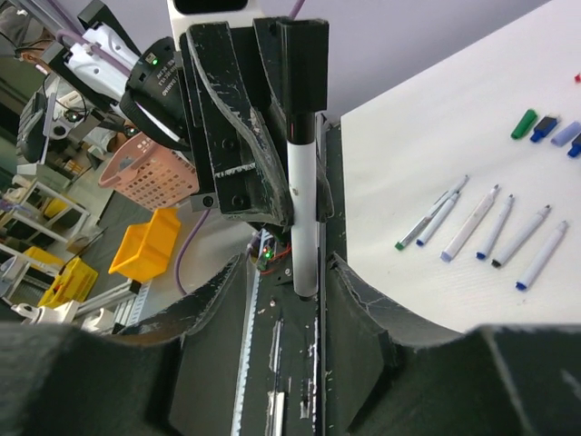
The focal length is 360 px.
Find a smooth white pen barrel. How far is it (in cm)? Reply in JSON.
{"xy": [541, 258], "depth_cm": 34.5}
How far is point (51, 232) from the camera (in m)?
4.138
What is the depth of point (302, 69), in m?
0.096
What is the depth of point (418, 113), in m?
0.583
